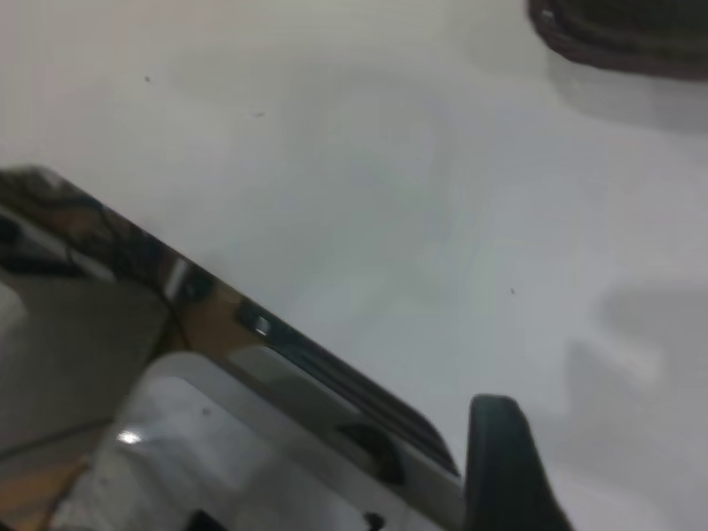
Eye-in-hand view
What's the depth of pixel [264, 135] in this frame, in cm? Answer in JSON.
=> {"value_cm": 44.1}
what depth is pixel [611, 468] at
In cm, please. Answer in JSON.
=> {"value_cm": 36.2}
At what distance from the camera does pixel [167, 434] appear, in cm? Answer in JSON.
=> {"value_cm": 82.0}
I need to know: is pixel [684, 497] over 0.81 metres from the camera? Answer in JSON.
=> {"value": false}
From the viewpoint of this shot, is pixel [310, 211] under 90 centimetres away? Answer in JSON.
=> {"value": true}
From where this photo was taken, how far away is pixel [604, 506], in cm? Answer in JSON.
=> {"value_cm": 36.2}
